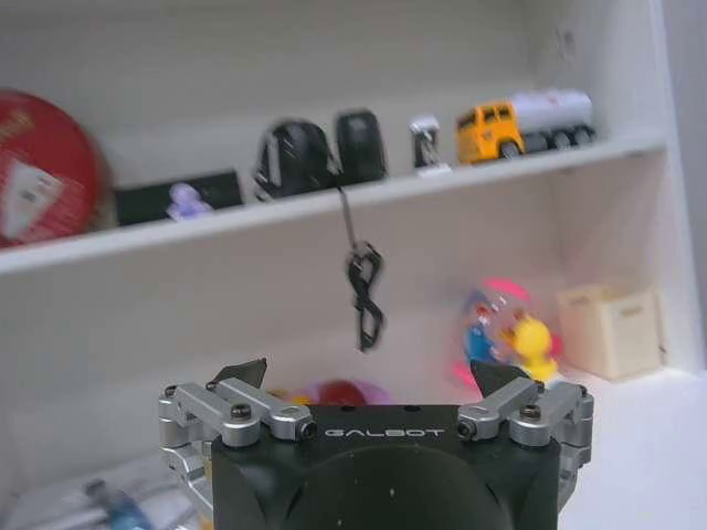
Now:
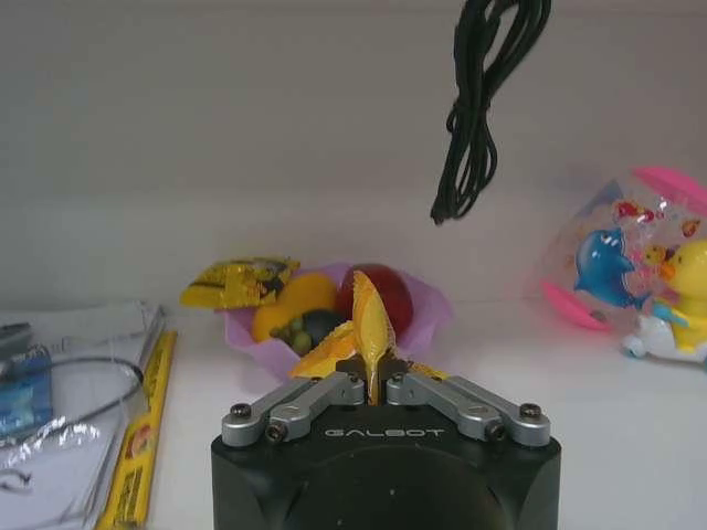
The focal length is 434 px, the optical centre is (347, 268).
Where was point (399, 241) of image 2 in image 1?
[349, 358]
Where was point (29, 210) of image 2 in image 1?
[86, 395]
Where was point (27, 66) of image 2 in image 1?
[84, 300]
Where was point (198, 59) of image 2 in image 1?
[196, 272]
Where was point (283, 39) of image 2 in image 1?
[248, 249]
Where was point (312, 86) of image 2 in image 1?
[271, 273]
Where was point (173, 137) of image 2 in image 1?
[185, 323]
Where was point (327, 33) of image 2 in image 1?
[275, 240]
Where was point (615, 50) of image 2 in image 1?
[453, 211]
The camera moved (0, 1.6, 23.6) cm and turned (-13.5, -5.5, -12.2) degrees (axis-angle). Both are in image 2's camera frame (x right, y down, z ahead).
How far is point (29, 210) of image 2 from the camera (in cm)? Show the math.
In image 1: (86, 395)
Lens distortion: small
Without the rotation = (86, 395) rotated by (13.5, 5.5, 12.2) degrees = (137, 238)
Parallax in x = 137 - 29 = 108 px
Pixels from centre = 137 - 347 = -210 px
Depth = (focal length * move right - pixels from centre * move ahead) / parallax = (434 * 0 - (-210) * 23.6) / 108 = (0 - (-4956)) / 108 = 4956 / 108 = 45.9 cm
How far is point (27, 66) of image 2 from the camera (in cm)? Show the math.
In image 1: (84, 300)
Lens distortion: small
Without the rotation = (84, 300) rotated by (13.5, 5.5, 12.2) degrees = (142, 148)
Parallax in x = 142 - 27 = 115 px
Pixels from centre = 142 - 347 = -205 px
Depth = (focal length * move right - pixels from centre * move ahead) / parallax = (434 * 0 - (-205) * 23.6) / 115 = (0 - (-4838)) / 115 = 4838 / 115 = 42.1 cm
